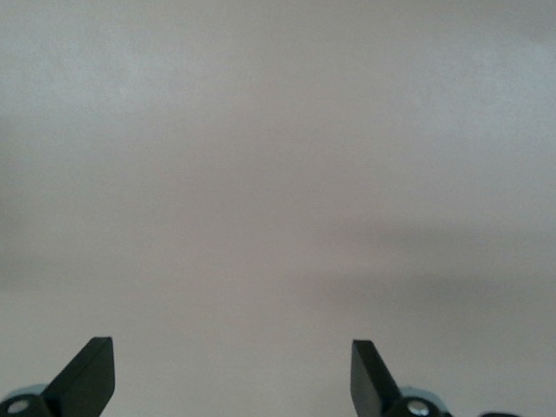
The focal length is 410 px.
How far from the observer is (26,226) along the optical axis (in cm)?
56.0

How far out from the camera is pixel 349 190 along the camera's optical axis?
1.846 feet

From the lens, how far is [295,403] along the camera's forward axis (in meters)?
0.62

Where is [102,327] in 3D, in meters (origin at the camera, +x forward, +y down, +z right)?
(0.592, 0.177, -0.260)

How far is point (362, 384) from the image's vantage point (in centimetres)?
13.4

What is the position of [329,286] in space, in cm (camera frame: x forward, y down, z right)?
(58.9, 11.3, 7.4)

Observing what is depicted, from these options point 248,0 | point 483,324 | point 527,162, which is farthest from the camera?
point 483,324

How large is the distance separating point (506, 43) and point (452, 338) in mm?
418

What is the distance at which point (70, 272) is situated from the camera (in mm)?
575

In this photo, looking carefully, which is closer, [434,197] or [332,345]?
[434,197]

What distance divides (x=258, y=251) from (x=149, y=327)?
200 millimetres

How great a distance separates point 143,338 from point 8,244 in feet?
0.78

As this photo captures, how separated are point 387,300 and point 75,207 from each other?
465 millimetres

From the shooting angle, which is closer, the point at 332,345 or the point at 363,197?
the point at 363,197

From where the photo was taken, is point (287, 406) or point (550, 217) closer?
point (550, 217)

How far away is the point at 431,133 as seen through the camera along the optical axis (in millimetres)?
551

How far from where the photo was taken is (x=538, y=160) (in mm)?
562

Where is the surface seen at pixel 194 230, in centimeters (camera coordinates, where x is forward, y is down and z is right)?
(56.8, 3.1, -11.7)

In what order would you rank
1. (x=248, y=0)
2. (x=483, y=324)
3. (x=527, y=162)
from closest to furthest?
1. (x=248, y=0)
2. (x=527, y=162)
3. (x=483, y=324)

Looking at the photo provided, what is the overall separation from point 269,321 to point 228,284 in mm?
82

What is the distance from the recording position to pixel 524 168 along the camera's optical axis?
0.56m

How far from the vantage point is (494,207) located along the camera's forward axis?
57.3cm

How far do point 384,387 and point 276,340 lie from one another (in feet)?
1.67
